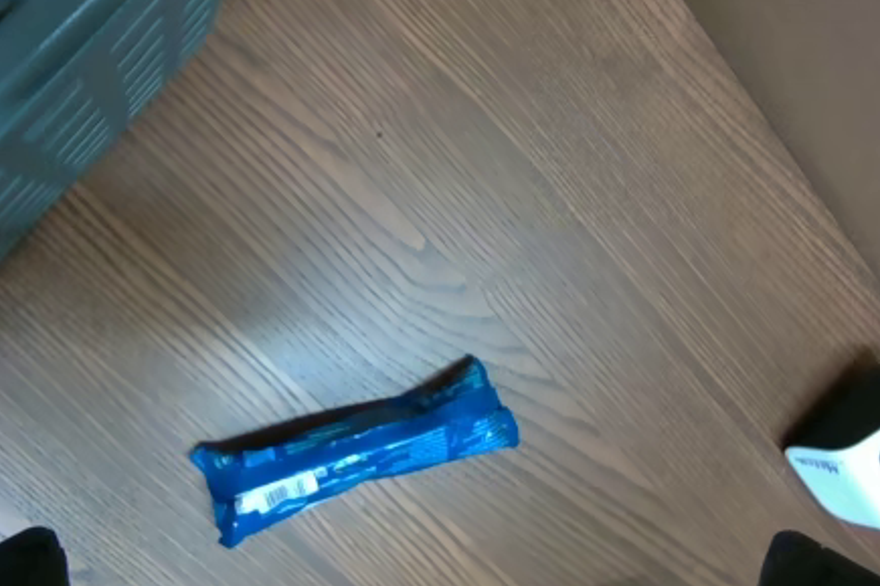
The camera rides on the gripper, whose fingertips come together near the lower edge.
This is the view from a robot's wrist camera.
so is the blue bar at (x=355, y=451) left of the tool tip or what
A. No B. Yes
B.
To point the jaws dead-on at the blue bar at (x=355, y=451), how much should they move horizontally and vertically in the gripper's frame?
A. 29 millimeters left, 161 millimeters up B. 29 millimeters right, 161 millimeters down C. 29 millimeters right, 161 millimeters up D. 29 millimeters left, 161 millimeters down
D.
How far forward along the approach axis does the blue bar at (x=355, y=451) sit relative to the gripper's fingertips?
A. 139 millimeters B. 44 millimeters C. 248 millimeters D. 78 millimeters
C.
